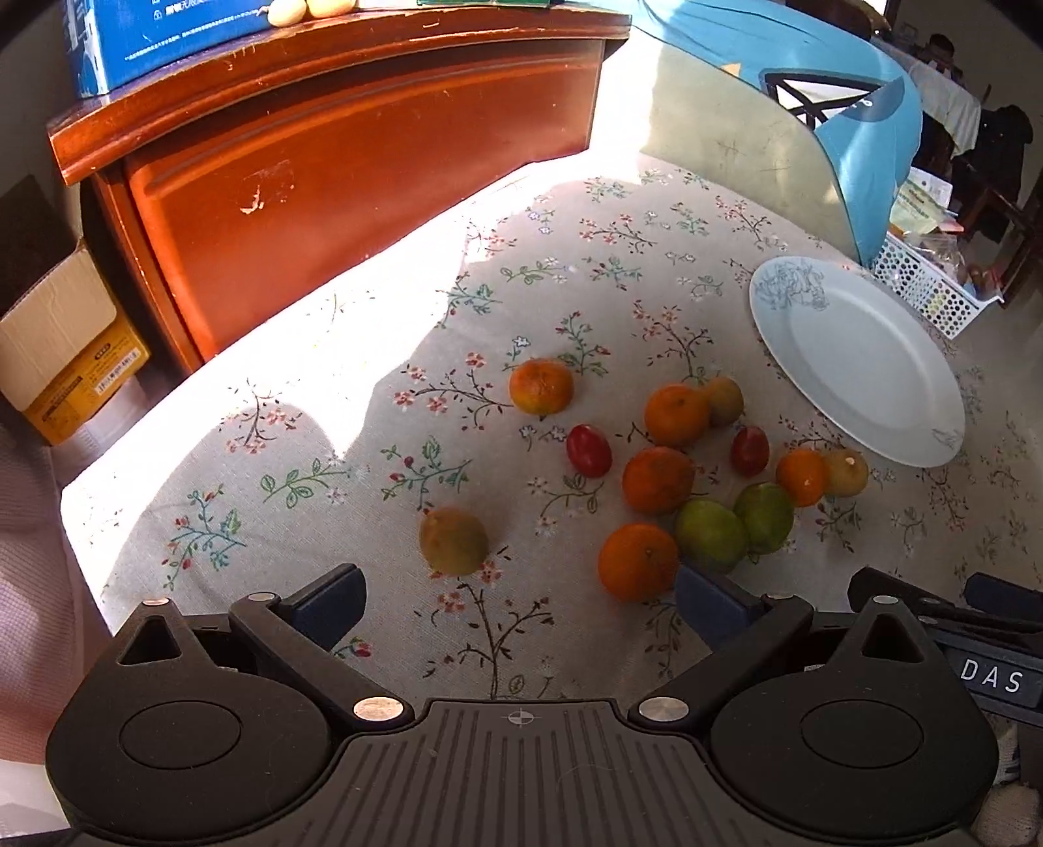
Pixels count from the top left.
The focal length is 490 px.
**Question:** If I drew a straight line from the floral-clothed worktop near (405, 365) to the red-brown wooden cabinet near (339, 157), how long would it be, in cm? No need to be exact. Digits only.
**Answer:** 15

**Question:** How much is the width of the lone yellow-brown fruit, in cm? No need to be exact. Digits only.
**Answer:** 3

